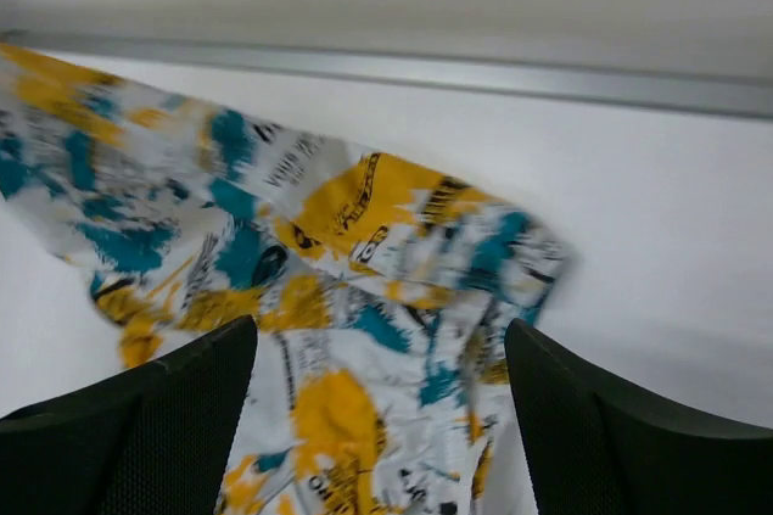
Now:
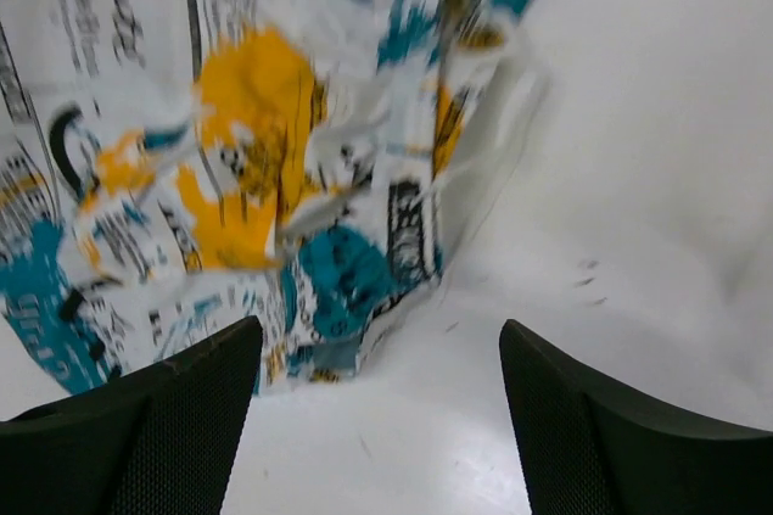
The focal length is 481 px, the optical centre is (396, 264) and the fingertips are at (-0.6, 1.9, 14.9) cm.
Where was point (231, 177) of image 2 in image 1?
[318, 499]
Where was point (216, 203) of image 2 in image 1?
out of view
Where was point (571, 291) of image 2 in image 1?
out of view
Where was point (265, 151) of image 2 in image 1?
[343, 473]
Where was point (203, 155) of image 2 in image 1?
[298, 482]
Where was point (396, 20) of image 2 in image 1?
[429, 370]
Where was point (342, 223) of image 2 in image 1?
out of view
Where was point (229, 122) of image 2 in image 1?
[315, 452]
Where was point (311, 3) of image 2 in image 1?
[368, 353]
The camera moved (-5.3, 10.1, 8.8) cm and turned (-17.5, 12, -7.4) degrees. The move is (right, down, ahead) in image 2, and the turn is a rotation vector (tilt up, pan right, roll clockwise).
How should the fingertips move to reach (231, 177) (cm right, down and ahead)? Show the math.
Match in image 1: (318, 499)
Lens distortion: small
With the camera's turn undone = (318, 499) rotated by (17.5, -12, 7.4) degrees = (201, 327)
Parallax in y = 327 - 177 = 150 px
Pixels from centre = 327 - 264 = 63 px
Depth = (focal length × move down - pixels from centre × move ahead) / parallax = (481 × 10.1 - 63 × 8.8) / 150 = (4858.1 - 554.4) / 150 = 4303.7 / 150 = 28.7 cm
Right of the camera = (x - centre x) × depth / focal length = (231 - 396) × 28.7 / 481 = -9.8 cm
Down from the camera = (y - centre y) × depth / focal length = (177 - 264) × 28.7 / 481 = -5.2 cm
From the fingertips = (right, down, depth) - fingertips = (-9.8, -5.2, 28.7) - (-0.6, 1.9, 14.9) = (-9.2, -7.1, 13.8) cm
Would the fingertips close on that exact spot? no
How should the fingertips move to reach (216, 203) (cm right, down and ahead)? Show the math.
Match in image 1: out of view, so can't triangulate
Depth by eye ≈ 28.2 cm
Right of the camera = (x - centre x) × depth / focal length = (216 - 396) × 28.2 / 481 = -10.6 cm
Down from the camera = (y - centre y) × depth / focal length = (203 - 264) × 28.2 / 481 = -3.6 cm
From the fingertips = (right, down, depth) - fingertips = (-10.6, -3.6, 28.2) - (-0.6, 1.9, 14.9) = (-10.0, -5.5, 13.3) cm
Would the fingertips close on that exact spot? no
